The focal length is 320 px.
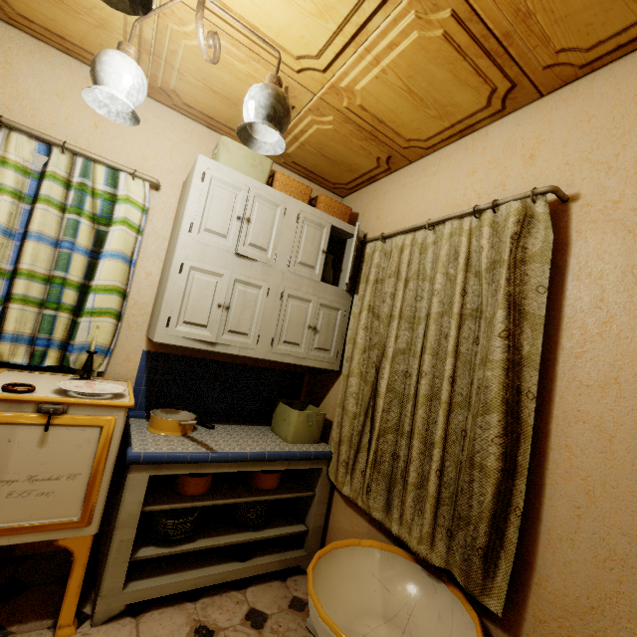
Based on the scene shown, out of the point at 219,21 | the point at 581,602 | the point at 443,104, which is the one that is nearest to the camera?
the point at 581,602

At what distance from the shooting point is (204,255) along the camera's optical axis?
6.20 ft

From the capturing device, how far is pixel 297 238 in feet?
7.24

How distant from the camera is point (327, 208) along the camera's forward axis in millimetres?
2479

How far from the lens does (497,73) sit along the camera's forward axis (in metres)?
1.51

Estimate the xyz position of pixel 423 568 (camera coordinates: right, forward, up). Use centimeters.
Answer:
(51, 156, -122)

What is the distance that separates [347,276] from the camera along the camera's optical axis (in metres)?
2.21

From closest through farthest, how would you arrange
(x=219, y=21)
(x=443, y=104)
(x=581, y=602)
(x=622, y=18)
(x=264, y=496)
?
(x=581, y=602), (x=622, y=18), (x=219, y=21), (x=443, y=104), (x=264, y=496)

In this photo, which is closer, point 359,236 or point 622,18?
point 622,18

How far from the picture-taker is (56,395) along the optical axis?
4.80 feet

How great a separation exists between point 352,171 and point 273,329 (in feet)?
4.72

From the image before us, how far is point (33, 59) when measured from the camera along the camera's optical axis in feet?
5.99

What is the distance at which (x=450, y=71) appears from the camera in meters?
1.55

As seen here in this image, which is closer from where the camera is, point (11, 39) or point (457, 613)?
point (457, 613)

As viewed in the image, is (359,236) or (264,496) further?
(359,236)

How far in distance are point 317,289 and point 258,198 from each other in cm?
72

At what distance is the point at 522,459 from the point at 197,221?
197 cm

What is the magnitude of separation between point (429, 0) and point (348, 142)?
38.1 inches

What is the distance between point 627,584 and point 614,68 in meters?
1.96

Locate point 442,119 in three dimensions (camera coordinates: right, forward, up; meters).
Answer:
(0.72, 1.85, 1.16)

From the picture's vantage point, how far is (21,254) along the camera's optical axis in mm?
1753

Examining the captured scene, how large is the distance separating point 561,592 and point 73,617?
6.78 ft

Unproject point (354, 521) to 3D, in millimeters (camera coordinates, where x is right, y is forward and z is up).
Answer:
(231, 2027, -1289)
